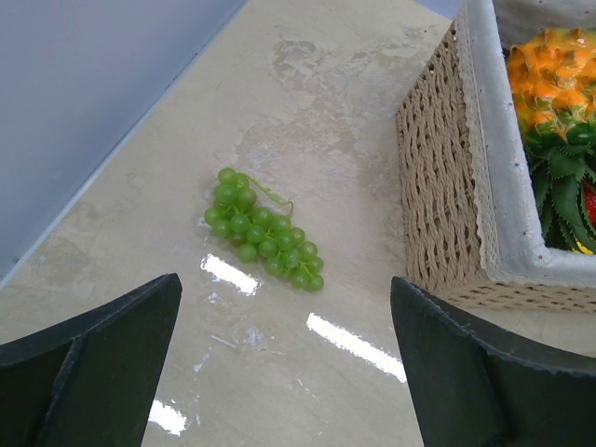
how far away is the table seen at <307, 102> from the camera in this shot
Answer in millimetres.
448 mm
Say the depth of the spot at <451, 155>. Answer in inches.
12.6 in
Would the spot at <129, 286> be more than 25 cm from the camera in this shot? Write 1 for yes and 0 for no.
1
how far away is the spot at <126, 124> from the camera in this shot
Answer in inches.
16.5 in
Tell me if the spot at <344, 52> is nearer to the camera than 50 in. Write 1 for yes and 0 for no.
1
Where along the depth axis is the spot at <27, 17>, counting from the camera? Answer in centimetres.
27.5 cm
